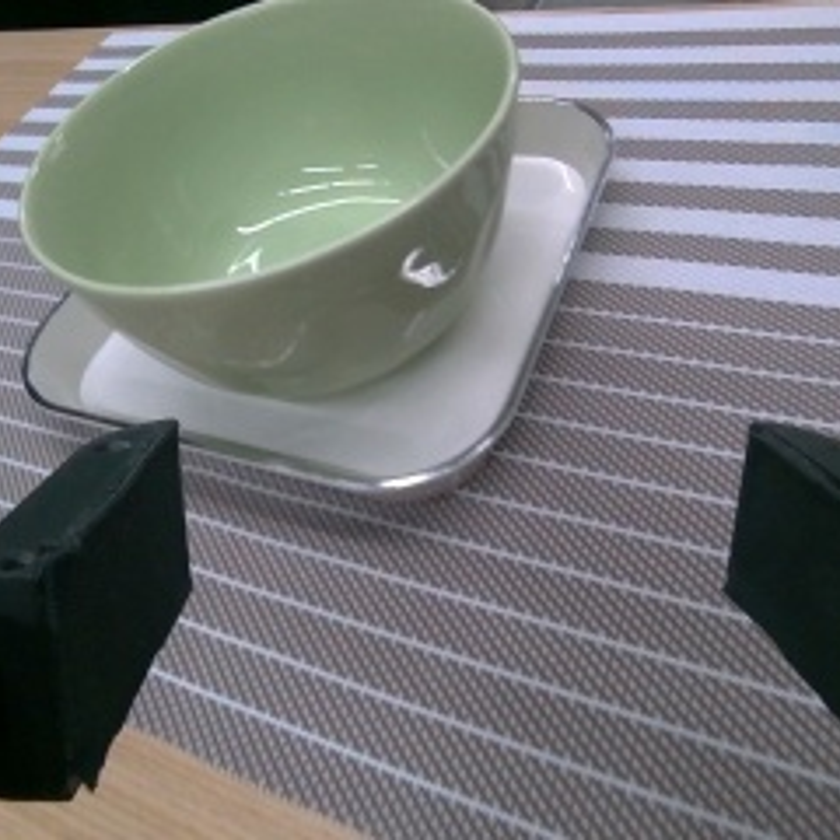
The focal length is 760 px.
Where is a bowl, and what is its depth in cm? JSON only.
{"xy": [267, 183], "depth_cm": 24.8}
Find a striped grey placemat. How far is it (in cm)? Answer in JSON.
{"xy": [467, 663], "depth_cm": 16.0}
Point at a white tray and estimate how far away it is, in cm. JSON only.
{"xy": [390, 442], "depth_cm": 19.6}
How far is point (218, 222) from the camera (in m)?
0.243
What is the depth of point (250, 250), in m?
0.250
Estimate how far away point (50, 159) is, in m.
0.197
